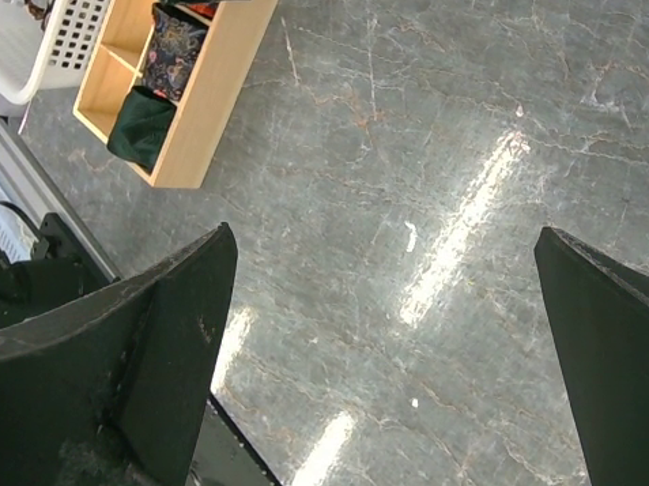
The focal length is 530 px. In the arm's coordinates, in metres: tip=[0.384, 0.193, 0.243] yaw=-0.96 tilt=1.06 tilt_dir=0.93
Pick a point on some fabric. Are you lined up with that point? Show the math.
Fabric: pixel (146, 115)
Spot straight below the gripper: (561, 232)
Error right in the image: about -0.339 m
Error up in the image: about 0.105 m
Image right, in the arm's axes = (cos(yaw), sin(yaw)) = (cos(-0.96), sin(-0.96)) = (0.574, -0.819)
Image up, in the arm's axes = (-sin(yaw), cos(yaw)) = (0.819, 0.574)
Move = error right * image right + error up * image up = -0.339 * (0.574, -0.819) + 0.105 * (0.819, 0.574) = (-0.109, 0.338) m
Goal = tip + move = (0.384, 0.193) + (-0.109, 0.338) = (0.275, 0.531) m
Distance to move = sqrt((-0.109)^2 + 0.338^2) = 0.355 m
Lined up (within 0.02 m)? 0.355 >= 0.02, so no
